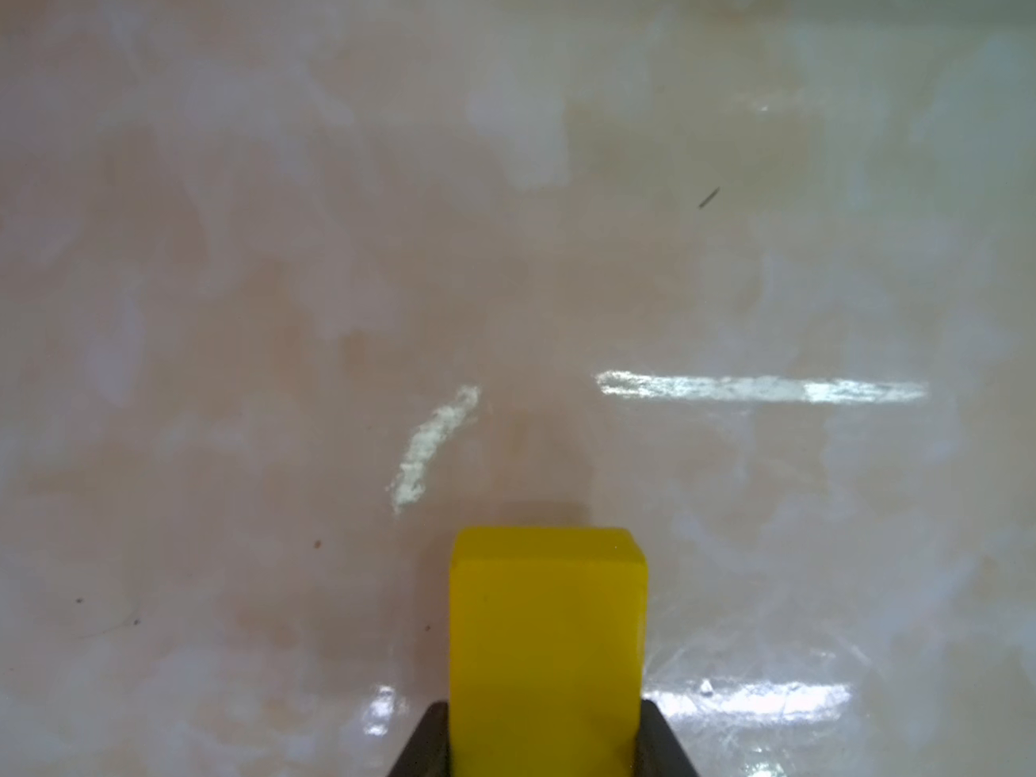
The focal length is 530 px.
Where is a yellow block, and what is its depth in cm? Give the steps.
Position in the image: (550, 590)
Opposite edges: (449, 718), (638, 718)
Size in pixels = 638 - 449 = 189 px
Real size: about 2.9 cm
Depth = focal length * real size / size in pixels = 530 * 2.9 / 189 = 8.1 cm
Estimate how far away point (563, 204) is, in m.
0.096
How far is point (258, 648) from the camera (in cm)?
10.6
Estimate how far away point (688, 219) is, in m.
0.097
